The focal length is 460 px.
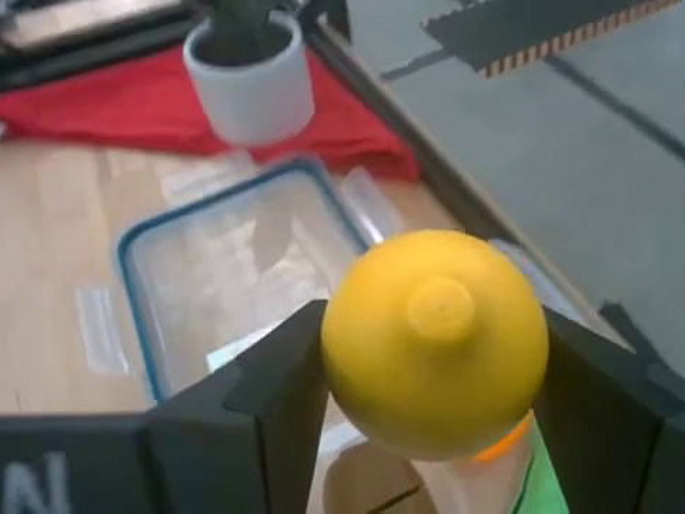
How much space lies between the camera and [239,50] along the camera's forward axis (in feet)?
1.268

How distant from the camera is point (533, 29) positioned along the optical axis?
1882mm

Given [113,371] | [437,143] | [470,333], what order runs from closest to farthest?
[470,333]
[113,371]
[437,143]

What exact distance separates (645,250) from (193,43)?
4.322 ft

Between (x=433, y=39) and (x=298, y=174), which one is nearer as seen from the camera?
(x=298, y=174)

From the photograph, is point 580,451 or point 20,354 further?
point 20,354

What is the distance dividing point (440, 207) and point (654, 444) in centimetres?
30.9

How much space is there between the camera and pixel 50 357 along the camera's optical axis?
32.6cm

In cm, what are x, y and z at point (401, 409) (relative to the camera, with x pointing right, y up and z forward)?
(1.0, -2.6, 7.9)

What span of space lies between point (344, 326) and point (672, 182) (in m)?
1.678

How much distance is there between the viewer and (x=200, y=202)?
38.1 centimetres

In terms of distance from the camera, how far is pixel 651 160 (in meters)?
1.434

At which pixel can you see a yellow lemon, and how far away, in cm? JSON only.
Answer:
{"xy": [431, 343], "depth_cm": 7.5}

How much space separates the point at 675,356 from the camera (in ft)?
3.488

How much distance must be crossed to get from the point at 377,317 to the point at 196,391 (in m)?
0.031

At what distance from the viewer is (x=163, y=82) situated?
48.4 cm

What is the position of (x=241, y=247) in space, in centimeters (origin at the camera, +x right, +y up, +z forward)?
(-7.4, 0.7, 35.4)

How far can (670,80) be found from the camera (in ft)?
5.397
